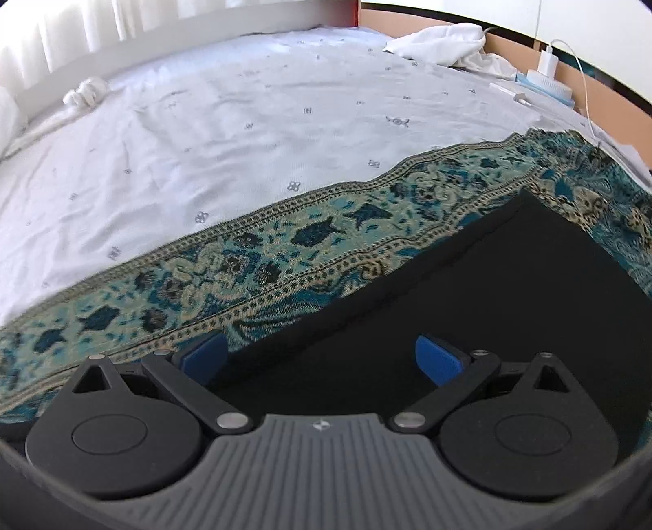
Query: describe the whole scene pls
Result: The gripper faces a bed covered in a white sheet with small printed motifs. A teal and beige patterned textile runs across it, with a large piece of black fabric on the near side. Behind are a sheer white curtain on the left and, on the right, crumpled white cloth and a white charger with a cable near a wooden edge.
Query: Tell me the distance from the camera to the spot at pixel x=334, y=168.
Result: 23.4 centimetres.
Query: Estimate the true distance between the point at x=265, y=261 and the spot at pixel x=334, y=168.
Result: 10.3 centimetres.
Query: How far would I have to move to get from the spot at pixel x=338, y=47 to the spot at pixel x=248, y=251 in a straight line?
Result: 67.0 centimetres.
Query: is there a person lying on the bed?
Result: No, nobody is visible on the bed.
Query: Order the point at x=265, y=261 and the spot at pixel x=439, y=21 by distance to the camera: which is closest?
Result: The point at x=265, y=261.
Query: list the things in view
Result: A bed with a white sheet, a patterned textile, black fabric, some crumpled white cloth, a white charger with a cable, a sheer curtain and the gripper.
